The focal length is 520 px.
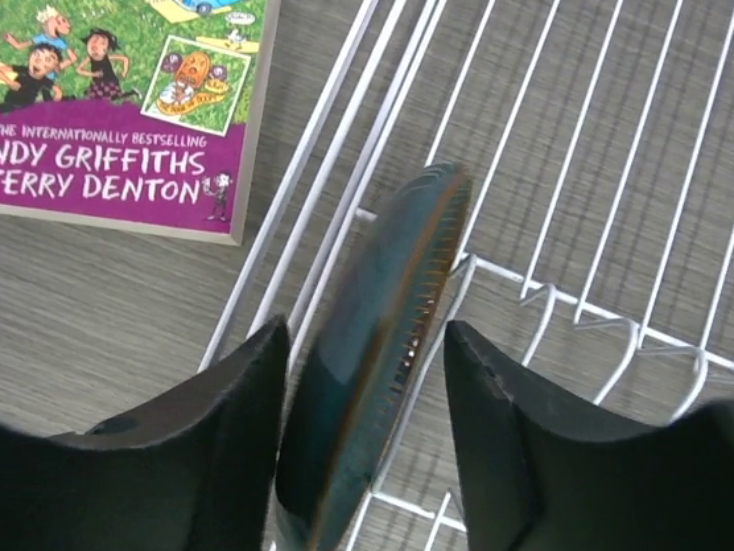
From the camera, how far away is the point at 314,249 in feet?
0.81

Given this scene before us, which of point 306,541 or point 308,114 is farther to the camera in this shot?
point 308,114

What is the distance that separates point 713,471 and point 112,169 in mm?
232

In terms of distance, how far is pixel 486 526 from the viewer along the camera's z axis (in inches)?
3.65

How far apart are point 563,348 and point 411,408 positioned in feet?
0.26

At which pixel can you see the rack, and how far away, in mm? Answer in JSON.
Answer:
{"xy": [593, 213], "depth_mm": 257}

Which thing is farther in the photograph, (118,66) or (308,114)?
(308,114)

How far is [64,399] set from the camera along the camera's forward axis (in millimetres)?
231

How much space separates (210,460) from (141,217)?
167 millimetres

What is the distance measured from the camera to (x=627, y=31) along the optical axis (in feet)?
0.88

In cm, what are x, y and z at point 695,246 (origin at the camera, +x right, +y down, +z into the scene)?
(16.9, -1.5, 25.9)

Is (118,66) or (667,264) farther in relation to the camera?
(667,264)

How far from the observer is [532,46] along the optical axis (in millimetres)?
265

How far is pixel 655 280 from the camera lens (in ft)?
0.84

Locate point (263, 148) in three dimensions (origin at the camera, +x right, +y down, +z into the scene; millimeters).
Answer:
(-49, -61, 249)

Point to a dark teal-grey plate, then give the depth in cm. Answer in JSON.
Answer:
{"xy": [370, 371], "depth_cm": 10.7}

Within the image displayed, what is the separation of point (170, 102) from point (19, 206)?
0.07 metres

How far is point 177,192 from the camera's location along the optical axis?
0.22m

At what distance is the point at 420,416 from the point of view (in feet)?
0.79
